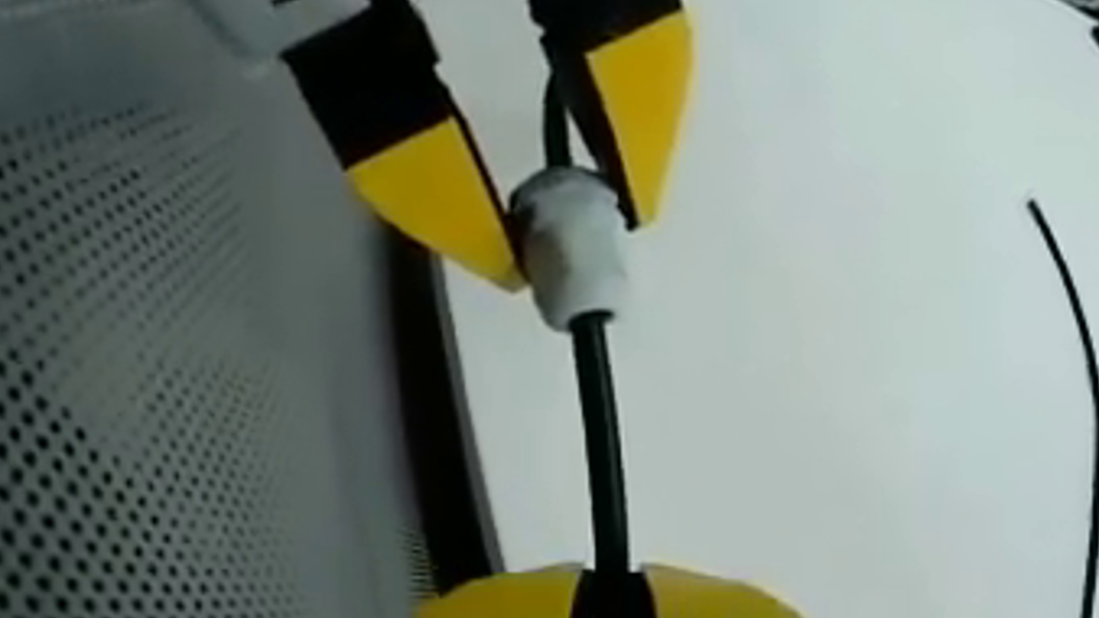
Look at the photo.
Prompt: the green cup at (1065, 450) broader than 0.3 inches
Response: can't see any green cup

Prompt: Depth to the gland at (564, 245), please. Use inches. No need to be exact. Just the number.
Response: 5

